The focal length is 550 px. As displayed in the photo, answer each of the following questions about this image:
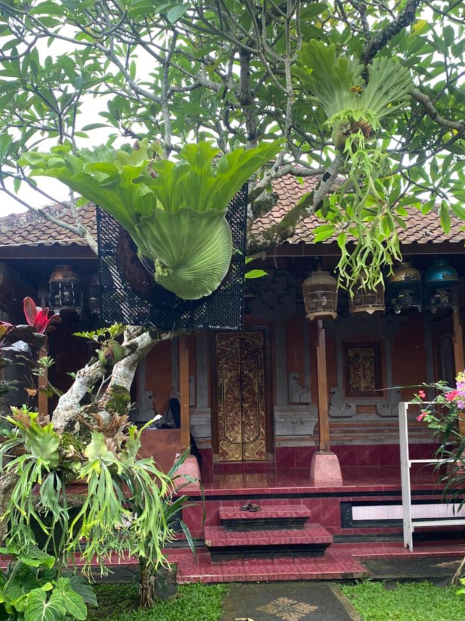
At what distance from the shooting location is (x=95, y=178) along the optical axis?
1822 mm

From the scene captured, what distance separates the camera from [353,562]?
4769 mm

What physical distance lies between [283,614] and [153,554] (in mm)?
1065

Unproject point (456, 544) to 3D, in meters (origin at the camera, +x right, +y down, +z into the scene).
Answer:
(2.31, 2.41, 5.44)

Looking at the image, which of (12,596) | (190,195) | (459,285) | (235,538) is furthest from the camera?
(459,285)

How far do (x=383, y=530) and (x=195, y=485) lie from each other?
2066mm

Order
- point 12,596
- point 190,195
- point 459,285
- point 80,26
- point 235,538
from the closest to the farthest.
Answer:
point 190,195 < point 12,596 < point 80,26 < point 235,538 < point 459,285

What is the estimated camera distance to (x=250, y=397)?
840 centimetres

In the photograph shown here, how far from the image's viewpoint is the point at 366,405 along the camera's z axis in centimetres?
826

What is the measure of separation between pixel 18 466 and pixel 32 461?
79 mm

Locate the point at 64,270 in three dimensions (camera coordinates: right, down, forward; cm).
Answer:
(-190, -44, 623)

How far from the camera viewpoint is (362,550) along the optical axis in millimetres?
5293

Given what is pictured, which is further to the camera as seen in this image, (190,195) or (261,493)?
(261,493)

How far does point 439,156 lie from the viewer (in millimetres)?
3996

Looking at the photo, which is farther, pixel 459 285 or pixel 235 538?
pixel 459 285

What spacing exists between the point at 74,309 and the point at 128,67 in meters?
3.19

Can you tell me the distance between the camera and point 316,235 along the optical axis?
3389 millimetres

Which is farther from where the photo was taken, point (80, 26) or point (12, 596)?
point (80, 26)

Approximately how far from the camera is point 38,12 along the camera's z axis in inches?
120

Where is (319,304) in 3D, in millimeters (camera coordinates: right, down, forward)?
(1011, -63, 6368)

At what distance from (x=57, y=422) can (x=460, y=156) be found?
3.17 m

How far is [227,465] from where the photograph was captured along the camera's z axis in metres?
8.03

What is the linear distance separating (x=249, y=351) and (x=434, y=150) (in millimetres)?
5248
